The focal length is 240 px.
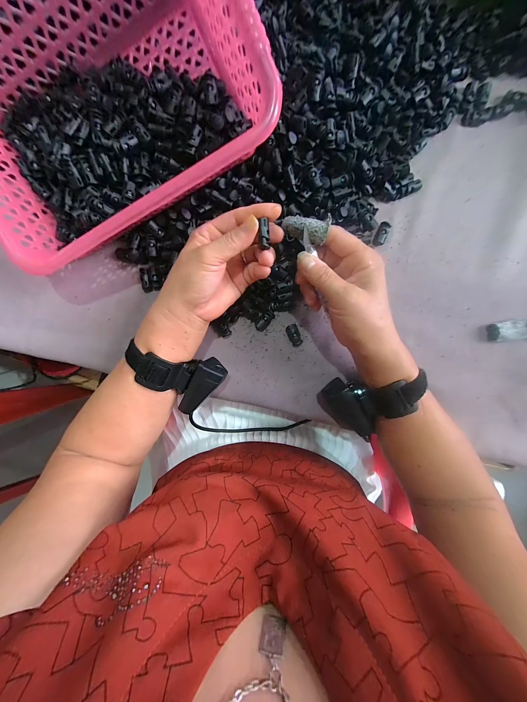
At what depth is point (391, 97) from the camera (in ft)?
0.884

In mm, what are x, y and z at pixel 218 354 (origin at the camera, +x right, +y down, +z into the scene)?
(-59, 5, 312)

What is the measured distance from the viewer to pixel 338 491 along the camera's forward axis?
0.229m

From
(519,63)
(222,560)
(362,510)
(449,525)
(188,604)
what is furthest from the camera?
(519,63)

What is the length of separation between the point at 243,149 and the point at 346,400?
0.263m

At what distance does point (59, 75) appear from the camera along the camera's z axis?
0.262 m

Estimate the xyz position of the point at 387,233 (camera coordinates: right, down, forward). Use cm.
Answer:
(15.7, -14.8, 30.6)

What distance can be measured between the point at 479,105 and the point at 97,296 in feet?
1.770

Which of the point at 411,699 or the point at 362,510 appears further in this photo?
the point at 362,510

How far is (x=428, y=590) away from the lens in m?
0.164

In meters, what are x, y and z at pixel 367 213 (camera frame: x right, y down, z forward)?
(0.125, -0.166, 0.292)

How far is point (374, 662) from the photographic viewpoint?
13.8 cm

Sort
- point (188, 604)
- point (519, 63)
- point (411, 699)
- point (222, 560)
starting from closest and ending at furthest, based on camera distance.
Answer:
point (411, 699)
point (188, 604)
point (222, 560)
point (519, 63)

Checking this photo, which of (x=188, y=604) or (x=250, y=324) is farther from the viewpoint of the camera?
(x=250, y=324)

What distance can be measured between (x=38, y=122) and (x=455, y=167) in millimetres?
505

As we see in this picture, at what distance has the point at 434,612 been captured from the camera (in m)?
0.156

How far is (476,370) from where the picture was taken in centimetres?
31.4

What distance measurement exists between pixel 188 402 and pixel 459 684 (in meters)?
0.275

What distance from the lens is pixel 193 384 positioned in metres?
0.274

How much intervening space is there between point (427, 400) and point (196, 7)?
1.495ft

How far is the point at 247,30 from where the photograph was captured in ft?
0.607

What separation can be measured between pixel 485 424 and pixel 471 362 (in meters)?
0.083

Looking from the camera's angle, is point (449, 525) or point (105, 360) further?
point (105, 360)
